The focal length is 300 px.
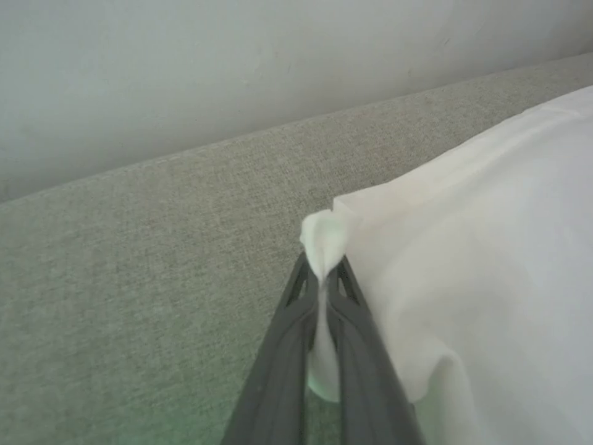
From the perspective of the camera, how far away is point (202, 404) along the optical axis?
0.327ft

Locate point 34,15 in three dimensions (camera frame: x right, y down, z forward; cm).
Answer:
(-13.0, -10.3, 15.5)

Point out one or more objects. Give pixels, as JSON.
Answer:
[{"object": "garment", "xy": [323, 238]}]

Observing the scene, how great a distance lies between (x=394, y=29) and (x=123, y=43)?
0.564ft

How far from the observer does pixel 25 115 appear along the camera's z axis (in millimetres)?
211

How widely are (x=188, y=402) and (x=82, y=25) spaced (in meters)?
0.190

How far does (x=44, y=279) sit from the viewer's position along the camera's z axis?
12.4 cm

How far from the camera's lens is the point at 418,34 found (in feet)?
0.684

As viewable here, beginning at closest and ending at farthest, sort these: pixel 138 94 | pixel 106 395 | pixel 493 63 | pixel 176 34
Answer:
1. pixel 106 395
2. pixel 176 34
3. pixel 138 94
4. pixel 493 63

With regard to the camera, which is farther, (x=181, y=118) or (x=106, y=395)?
(x=181, y=118)

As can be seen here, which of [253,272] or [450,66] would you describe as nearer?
[253,272]

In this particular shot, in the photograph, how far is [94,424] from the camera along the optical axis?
0.099m

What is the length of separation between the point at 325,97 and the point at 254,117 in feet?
0.205

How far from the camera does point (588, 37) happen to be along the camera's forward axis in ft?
0.787

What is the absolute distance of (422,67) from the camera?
0.787ft

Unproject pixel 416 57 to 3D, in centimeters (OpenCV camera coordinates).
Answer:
(9.7, -13.3, 23.0)

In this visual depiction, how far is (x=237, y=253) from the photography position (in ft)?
0.407

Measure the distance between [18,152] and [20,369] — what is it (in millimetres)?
203
